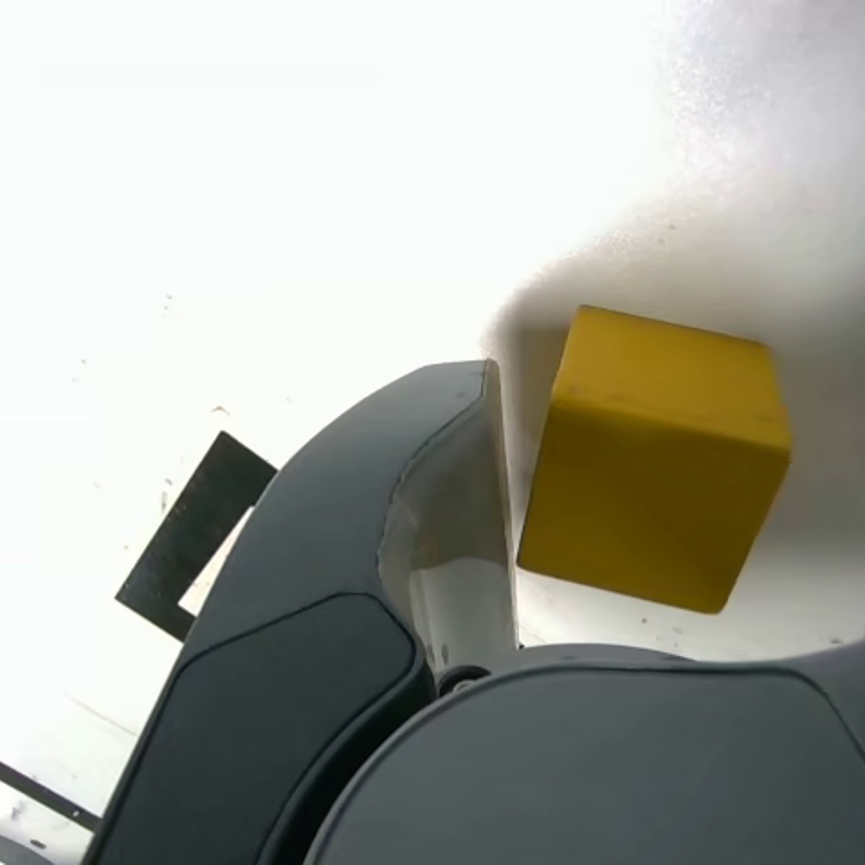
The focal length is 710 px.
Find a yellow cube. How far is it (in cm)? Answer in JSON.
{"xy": [664, 460], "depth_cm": 11.8}
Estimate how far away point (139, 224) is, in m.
0.162
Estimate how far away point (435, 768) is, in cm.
5.6
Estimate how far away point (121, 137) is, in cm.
15.2
